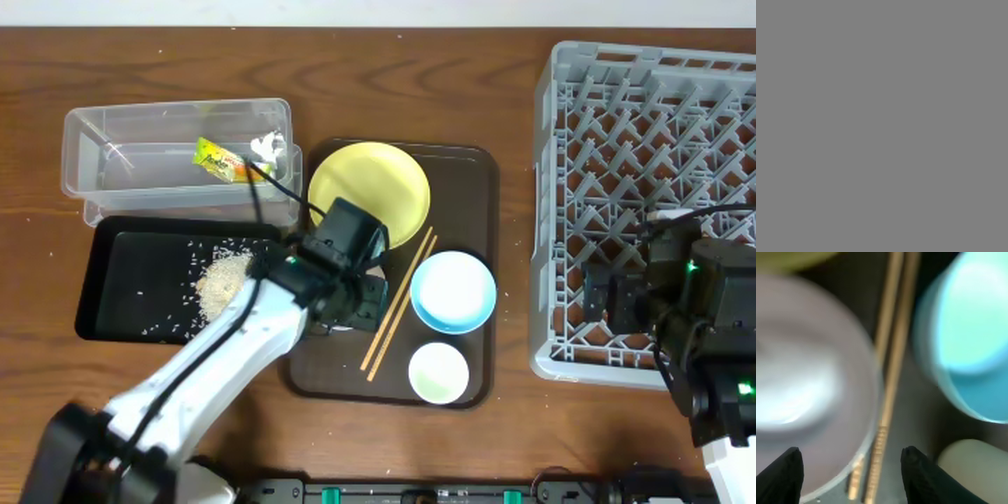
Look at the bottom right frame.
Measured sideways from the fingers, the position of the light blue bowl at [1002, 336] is twelve centimetres right.
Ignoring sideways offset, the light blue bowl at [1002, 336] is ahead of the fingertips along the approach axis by eleven centimetres.
